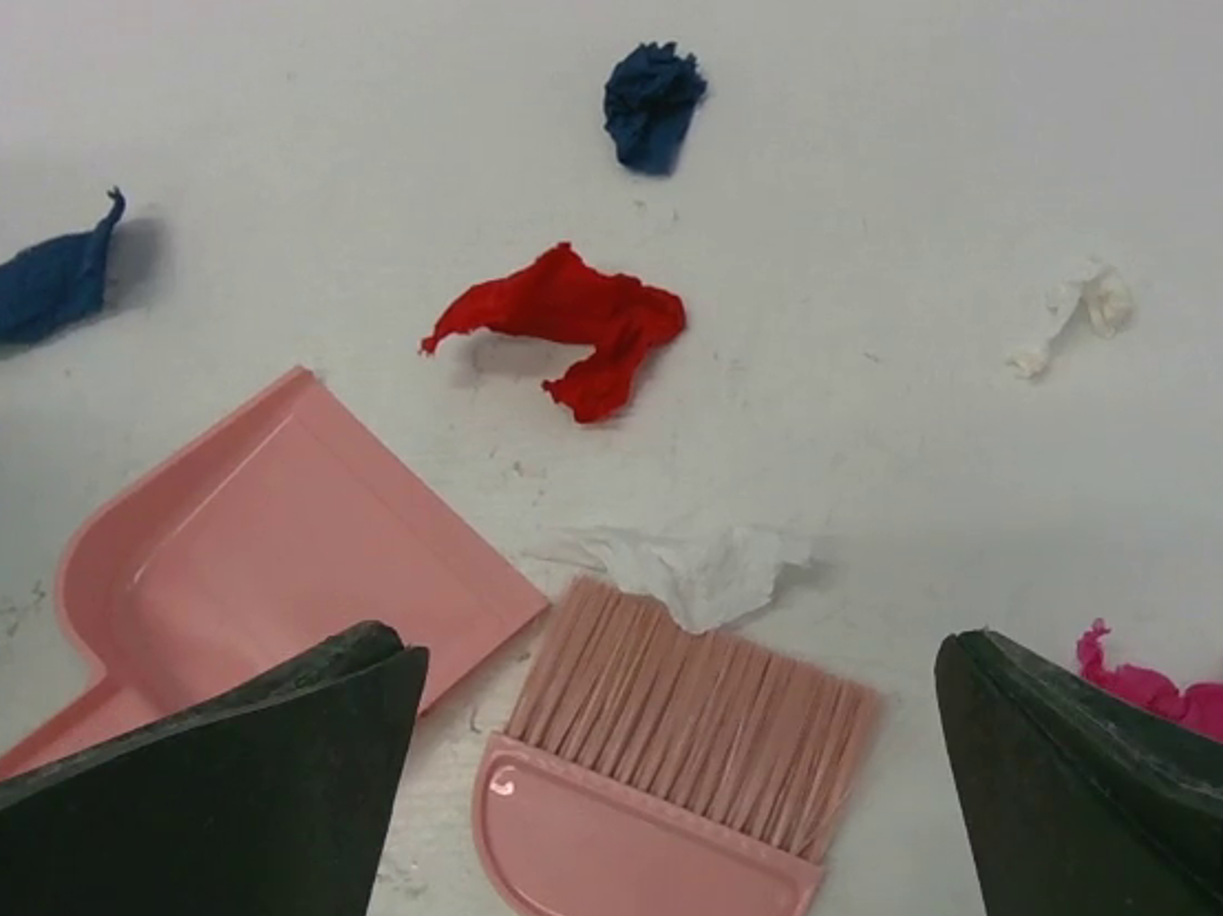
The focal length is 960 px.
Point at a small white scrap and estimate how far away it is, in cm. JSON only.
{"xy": [1093, 292], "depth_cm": 36.9}
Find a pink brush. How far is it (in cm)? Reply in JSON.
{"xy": [676, 751], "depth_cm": 33.0}
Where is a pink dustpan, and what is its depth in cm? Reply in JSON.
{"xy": [281, 539], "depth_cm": 36.4}
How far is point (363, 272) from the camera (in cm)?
40.3
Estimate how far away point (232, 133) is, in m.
0.431
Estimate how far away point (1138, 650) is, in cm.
33.8
